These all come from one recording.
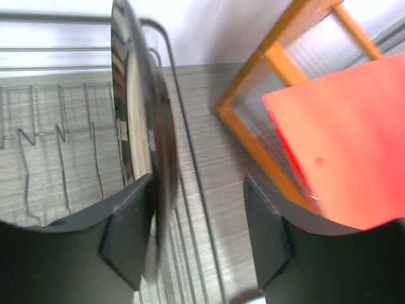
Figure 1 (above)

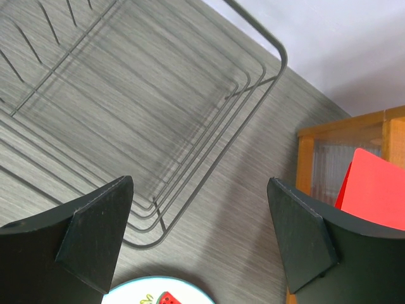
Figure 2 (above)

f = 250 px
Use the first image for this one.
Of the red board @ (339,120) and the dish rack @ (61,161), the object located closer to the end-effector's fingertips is the red board.
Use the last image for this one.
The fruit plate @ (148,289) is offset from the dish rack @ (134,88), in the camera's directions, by 2 centimeters to the right, 26 centimeters down and 2 centimeters back.
